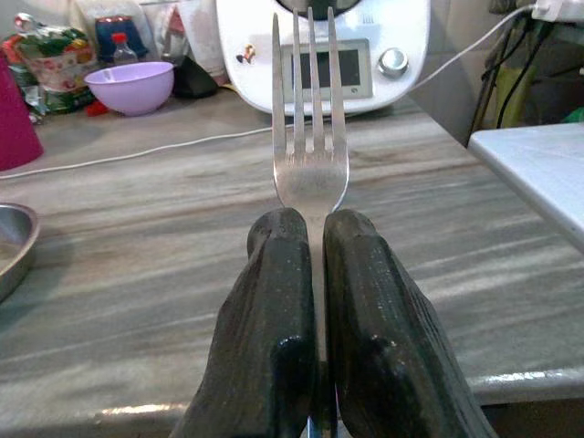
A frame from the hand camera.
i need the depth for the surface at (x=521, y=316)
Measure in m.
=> 0.210m
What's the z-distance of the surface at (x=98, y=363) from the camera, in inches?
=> 8.2in
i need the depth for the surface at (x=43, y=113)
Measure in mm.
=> 647mm
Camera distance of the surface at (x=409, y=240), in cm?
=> 27.6cm
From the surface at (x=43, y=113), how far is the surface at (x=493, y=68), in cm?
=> 82.3cm
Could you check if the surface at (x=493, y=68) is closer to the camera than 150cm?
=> yes
